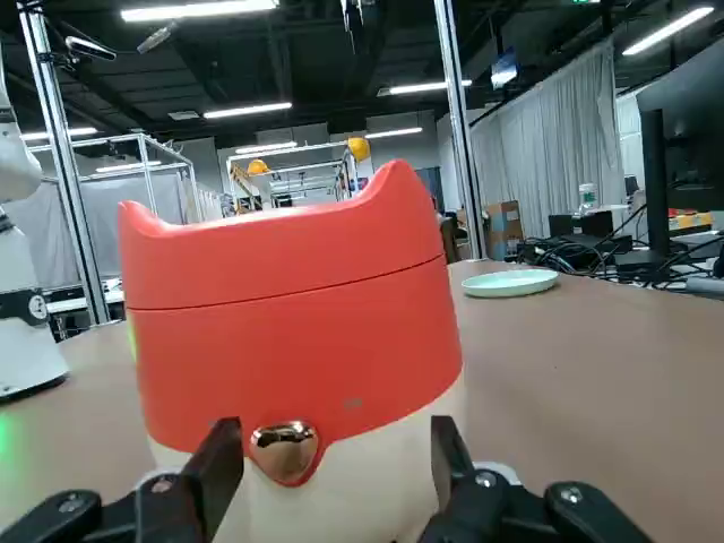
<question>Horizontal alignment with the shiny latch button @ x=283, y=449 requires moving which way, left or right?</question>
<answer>From what I can see, left.</answer>
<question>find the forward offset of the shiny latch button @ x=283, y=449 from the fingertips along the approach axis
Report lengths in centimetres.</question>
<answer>Still 0.9 cm.</answer>
